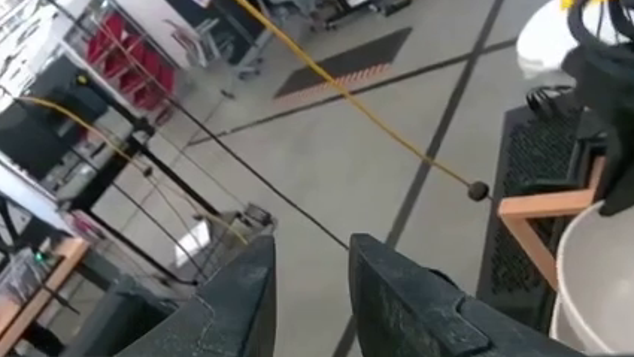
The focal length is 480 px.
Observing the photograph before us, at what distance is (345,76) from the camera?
359.6 centimetres

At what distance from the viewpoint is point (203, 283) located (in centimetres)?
276.5

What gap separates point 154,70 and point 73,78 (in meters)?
2.729

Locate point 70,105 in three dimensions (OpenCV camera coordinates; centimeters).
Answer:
(-124.6, -36.9, 233.5)

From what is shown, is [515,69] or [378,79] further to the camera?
[378,79]

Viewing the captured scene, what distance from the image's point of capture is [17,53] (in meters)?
3.872

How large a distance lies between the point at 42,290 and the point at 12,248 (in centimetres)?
40.2

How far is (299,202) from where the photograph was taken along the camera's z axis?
283.2cm

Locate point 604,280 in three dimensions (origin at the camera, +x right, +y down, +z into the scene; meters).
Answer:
(0.237, 0.084, 0.419)

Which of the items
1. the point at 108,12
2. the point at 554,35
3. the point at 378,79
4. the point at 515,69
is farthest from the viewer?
the point at 108,12

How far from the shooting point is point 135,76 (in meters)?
4.887

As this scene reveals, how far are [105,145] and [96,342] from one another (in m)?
0.993

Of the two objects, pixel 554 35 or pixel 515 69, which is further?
pixel 515 69

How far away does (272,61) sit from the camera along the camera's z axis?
5057mm

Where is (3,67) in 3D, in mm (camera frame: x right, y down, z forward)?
(-2609, -919, 3778)

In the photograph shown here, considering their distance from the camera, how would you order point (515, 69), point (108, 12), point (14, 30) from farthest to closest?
1. point (108, 12)
2. point (14, 30)
3. point (515, 69)

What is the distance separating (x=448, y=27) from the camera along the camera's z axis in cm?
310.1

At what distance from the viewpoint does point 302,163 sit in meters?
3.123

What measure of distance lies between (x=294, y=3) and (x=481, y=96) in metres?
2.710

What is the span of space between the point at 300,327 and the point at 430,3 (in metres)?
2.546

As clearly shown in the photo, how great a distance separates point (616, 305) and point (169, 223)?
3.276 m

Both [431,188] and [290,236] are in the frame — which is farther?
[290,236]

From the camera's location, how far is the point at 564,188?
25.09 inches
